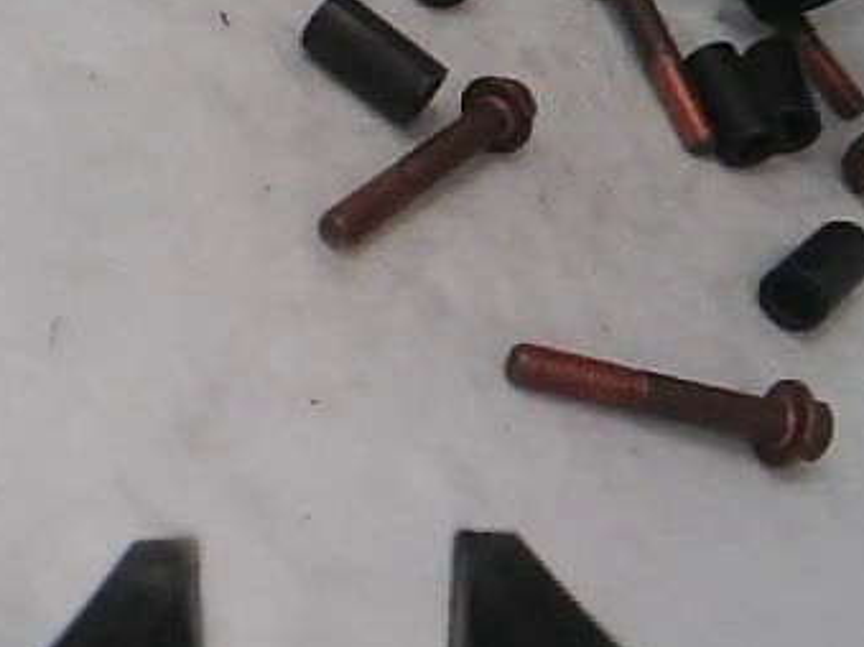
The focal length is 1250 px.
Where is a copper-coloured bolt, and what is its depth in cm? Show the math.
Location: (783, 424)
Edges: (523, 388), (831, 430)
Apparent span = √((831 − 523)² + (430 − 388)²) = 311 px
Real span ≈ 7.2 cm
Distance from the camera = focal length × real span / apparent span = 1250 × 7.2 / 311 = 28.9 cm
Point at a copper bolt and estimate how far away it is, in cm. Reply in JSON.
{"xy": [829, 75], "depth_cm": 38.8}
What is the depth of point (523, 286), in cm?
29.1
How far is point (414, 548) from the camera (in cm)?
23.4
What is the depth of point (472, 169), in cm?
31.0
